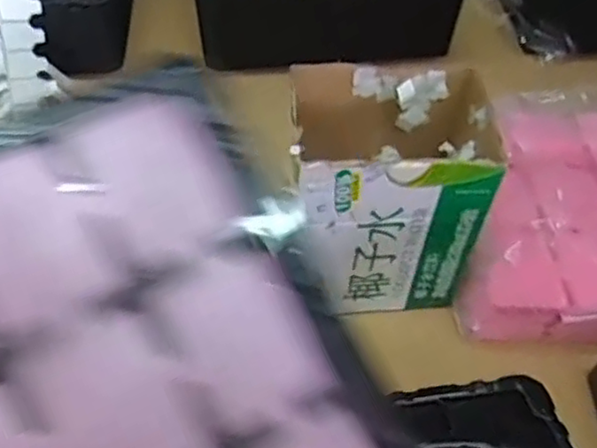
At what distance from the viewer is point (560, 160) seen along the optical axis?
2.787 ft

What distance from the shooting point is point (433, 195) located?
2.055 feet

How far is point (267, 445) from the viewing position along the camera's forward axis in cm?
36.5

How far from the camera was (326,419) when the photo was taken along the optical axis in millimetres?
379

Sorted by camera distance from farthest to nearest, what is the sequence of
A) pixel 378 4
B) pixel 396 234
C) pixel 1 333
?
pixel 378 4 → pixel 396 234 → pixel 1 333

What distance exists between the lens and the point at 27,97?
0.497m

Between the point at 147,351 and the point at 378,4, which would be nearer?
the point at 147,351

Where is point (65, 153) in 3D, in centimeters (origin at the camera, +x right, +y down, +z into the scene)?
(-13.3, -4.0, 37.2)

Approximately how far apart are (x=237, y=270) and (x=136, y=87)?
0.124 metres

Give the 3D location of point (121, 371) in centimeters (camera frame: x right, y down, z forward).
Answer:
(-9.6, 8.0, 34.7)

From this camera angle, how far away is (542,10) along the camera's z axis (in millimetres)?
1095

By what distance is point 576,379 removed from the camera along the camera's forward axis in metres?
0.703

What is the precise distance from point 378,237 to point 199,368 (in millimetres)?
328

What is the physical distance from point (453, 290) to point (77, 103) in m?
0.470

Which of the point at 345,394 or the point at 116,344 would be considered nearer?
the point at 116,344

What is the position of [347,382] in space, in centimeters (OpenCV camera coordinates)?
(2.8, 9.5, 39.1)

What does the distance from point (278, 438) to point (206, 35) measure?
2.766ft

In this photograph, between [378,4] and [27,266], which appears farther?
[378,4]

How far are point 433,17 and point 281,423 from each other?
2.693 ft

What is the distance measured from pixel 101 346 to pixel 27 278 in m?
0.053

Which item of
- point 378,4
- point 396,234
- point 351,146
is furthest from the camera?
point 378,4

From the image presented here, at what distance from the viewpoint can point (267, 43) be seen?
1.083 metres

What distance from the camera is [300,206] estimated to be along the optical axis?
0.602 metres
